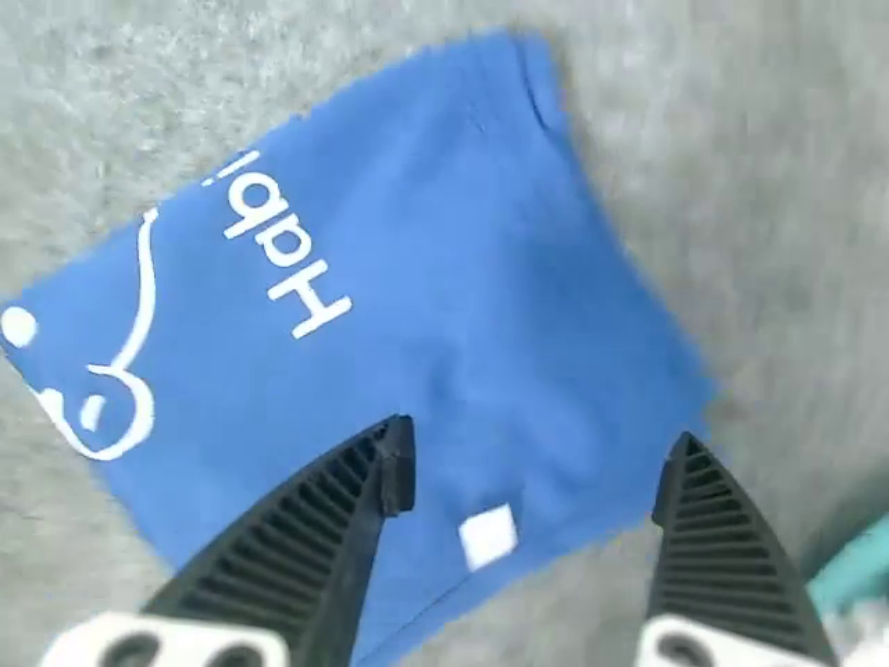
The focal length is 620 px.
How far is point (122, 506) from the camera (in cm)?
21.0
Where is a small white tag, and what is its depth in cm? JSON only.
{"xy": [486, 534], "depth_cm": 21.6}
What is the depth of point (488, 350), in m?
0.208
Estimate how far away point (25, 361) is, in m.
0.200
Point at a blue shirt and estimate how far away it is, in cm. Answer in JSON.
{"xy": [418, 250], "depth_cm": 20.2}
